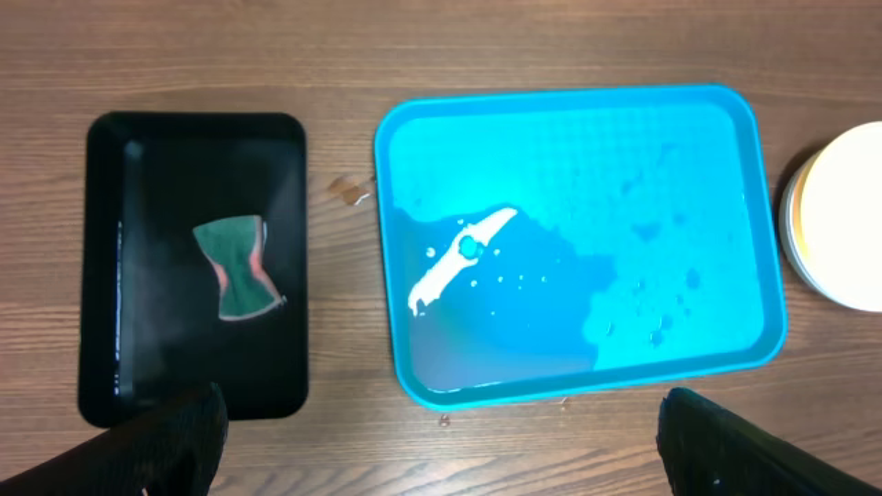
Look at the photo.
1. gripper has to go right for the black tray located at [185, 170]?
No
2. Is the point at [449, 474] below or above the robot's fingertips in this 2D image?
Below
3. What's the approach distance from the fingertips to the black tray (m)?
0.343 m
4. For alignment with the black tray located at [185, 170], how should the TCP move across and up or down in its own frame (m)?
Left 0.246 m, down 0.047 m
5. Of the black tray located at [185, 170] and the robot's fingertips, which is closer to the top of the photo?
The black tray located at [185, 170]
